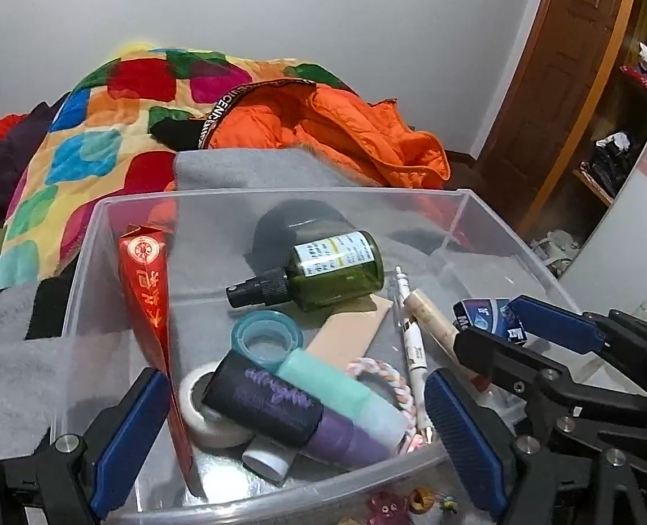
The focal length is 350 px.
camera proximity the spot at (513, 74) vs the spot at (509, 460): The spot at (509, 460).
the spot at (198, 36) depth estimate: 1243 millimetres.
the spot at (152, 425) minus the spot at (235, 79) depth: -593 millimetres.
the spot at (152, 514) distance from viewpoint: 64 millimetres.
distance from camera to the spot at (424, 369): 195 millimetres.
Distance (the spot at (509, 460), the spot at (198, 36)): 1697 millimetres.
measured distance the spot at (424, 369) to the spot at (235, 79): 721 millimetres.
